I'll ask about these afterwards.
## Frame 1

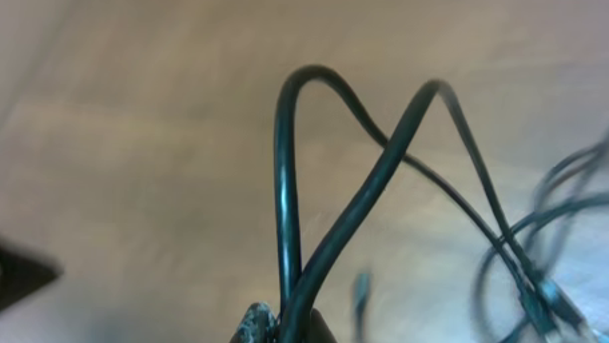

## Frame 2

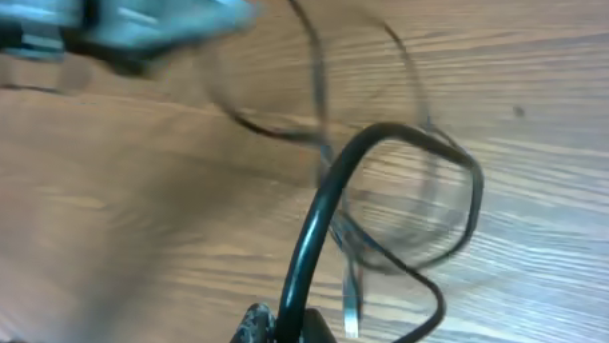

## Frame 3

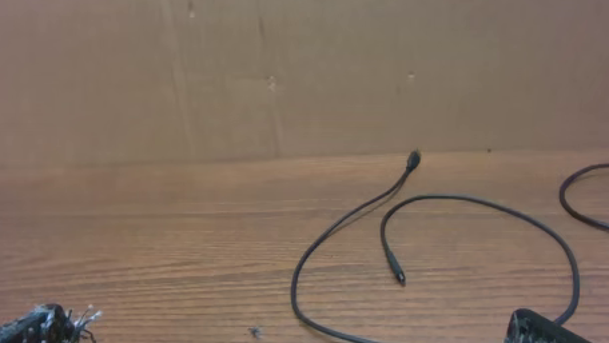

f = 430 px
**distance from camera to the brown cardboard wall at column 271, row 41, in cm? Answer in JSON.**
{"value_cm": 59.2}

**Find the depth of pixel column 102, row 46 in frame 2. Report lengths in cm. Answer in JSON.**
{"value_cm": 25.3}

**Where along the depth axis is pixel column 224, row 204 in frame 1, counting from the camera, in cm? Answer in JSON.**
{"value_cm": 47.9}

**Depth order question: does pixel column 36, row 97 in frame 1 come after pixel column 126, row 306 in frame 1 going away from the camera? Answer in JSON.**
{"value": true}

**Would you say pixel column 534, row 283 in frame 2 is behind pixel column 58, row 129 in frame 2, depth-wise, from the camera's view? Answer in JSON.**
{"value": false}

